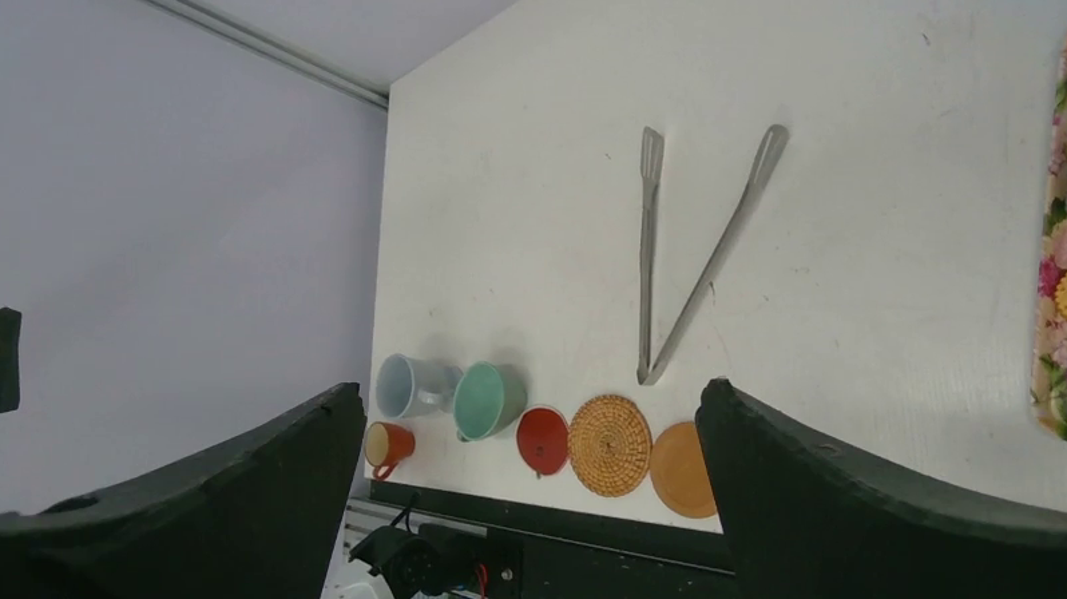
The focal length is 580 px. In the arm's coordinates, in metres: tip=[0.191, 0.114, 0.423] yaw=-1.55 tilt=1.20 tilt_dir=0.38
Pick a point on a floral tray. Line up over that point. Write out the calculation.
Floral tray: at (1052, 403)
Going straight down, the gripper lands at: (892, 411)
Offset right in the image ≈ 0.096 m
Offset up in the image ≈ 0.004 m
Image right, in the arm's axes = (cos(yaw), sin(yaw)) = (cos(-1.55), sin(-1.55)) = (0.021, -1.000)
Image up, in the arm's axes = (-sin(yaw), cos(yaw)) = (1.000, 0.021)
Move = offset right × image right + offset up × image up = 0.096 × (0.021, -1.000) + 0.004 × (1.000, 0.021) = (0.006, -0.096) m
Goal = tip + move = (0.191, 0.114) + (0.006, -0.096) = (0.197, 0.018) m
Length of the move = √(0.006² + (-0.096)²) = 0.096 m
Lined up before the move (within 0.02 m)? 0.096 ≥ 0.02, so no
